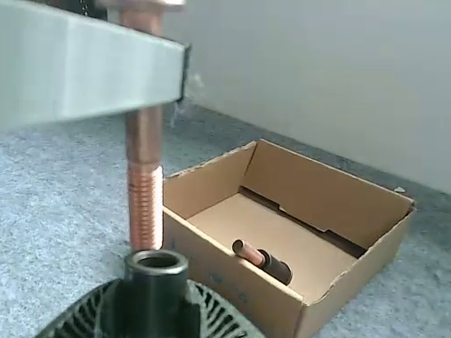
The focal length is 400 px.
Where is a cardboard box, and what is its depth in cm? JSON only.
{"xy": [329, 222], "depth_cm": 34.3}
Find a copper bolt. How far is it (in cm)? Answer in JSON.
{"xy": [242, 248], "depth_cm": 24.2}
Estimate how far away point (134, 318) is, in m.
0.110
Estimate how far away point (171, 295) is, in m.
0.109
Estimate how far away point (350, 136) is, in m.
0.471
